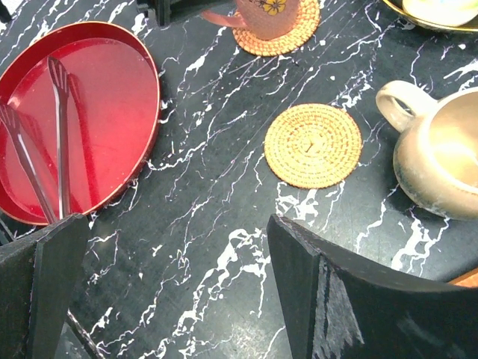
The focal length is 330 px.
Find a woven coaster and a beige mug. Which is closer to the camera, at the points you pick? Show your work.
Woven coaster: at (314, 134), depth ≈ 35.0 cm
Beige mug: at (452, 143), depth ≈ 29.9 cm
Comparison: 29.9 < 35.0
Closer to the camera: beige mug
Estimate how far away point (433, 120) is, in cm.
25.2
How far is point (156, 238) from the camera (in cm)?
38.5
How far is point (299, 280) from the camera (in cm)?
10.7
